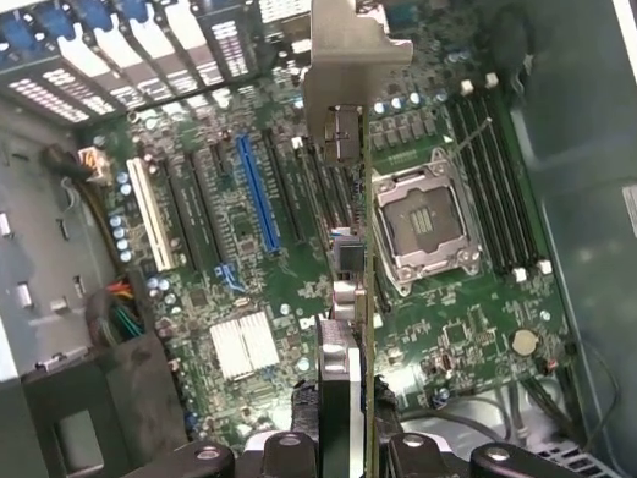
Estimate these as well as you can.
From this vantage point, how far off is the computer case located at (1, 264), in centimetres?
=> Around 23.8 cm.
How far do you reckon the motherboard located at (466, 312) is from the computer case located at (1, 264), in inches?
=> I get 12.2 in.
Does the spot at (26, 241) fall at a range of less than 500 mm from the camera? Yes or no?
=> Yes
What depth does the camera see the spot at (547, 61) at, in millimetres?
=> Around 317 mm.
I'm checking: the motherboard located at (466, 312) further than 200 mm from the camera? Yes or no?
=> Yes
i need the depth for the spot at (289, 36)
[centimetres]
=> About 35.8 cm from the camera.
